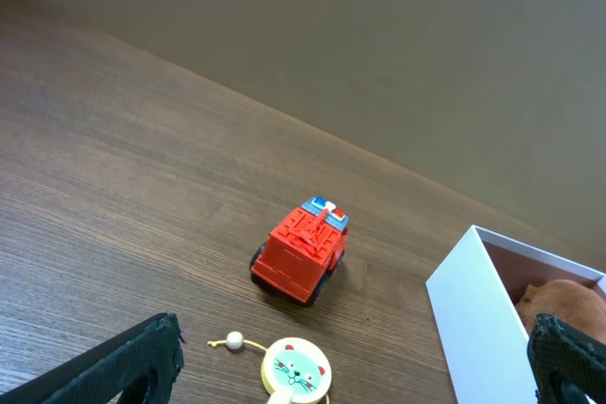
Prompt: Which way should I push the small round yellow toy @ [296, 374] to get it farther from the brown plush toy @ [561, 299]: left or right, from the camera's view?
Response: left

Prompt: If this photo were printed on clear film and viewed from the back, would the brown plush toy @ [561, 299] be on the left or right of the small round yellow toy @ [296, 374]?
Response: left

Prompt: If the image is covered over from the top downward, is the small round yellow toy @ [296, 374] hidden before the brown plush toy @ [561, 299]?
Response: no

